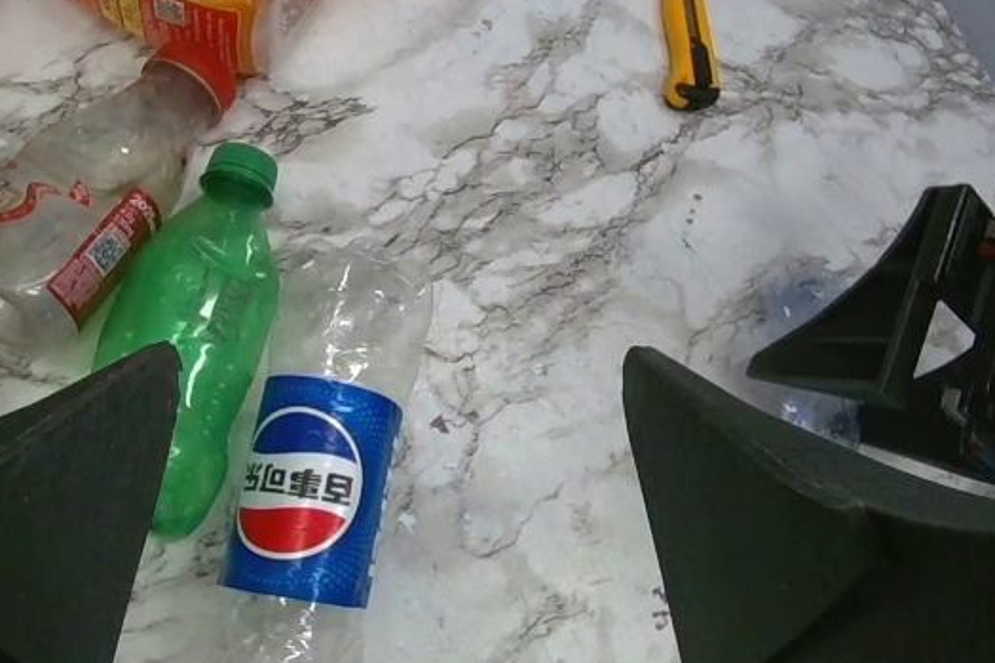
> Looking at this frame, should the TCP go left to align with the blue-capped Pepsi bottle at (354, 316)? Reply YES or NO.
YES
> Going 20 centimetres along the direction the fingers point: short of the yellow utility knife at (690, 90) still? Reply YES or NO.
YES
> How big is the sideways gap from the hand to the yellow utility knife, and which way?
16.8 centimetres to the right
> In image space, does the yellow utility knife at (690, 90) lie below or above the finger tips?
above
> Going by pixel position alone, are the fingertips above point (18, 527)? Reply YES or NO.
YES
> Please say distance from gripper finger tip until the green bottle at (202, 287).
15.0 centimetres
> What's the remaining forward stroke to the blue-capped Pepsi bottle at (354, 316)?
9.7 centimetres
